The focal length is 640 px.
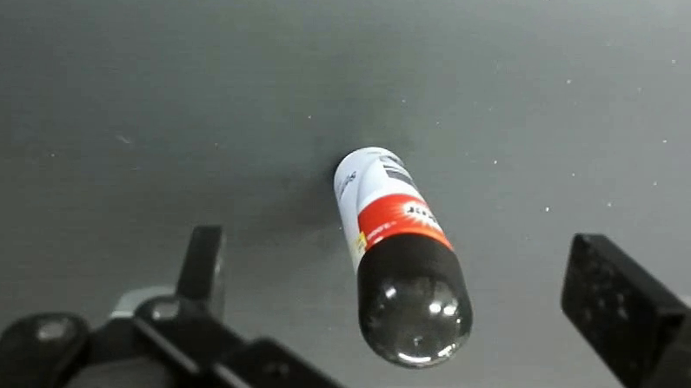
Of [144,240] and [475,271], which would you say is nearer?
[144,240]

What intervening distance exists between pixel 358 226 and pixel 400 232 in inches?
1.51

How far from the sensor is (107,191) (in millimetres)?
443

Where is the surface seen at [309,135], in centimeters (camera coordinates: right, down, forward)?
(-2.5, -4.1, 44.4)

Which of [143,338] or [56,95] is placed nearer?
[143,338]

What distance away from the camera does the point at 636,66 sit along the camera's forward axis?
1.484 ft

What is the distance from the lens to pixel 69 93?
413 millimetres

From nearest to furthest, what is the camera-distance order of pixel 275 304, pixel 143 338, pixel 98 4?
pixel 143 338, pixel 98 4, pixel 275 304

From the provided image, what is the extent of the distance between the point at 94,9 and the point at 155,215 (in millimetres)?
149

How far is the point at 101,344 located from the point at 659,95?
0.446 meters

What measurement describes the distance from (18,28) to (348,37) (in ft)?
0.708

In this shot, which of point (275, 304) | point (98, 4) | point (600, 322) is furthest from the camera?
point (275, 304)

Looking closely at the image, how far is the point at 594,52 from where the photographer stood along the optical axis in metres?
0.445

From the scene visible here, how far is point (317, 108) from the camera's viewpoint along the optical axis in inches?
17.21

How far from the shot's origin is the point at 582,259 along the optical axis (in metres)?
0.163

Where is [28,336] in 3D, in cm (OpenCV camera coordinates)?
(-5.2, 2.3, 10.0)

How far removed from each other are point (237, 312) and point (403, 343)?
230 mm

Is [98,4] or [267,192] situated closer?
[98,4]

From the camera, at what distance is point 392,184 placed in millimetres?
381

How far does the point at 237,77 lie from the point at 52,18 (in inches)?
4.93

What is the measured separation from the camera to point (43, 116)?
0.417 meters

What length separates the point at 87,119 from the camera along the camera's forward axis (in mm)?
421

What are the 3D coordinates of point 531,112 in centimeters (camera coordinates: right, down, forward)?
(12.7, -5.7, 45.6)
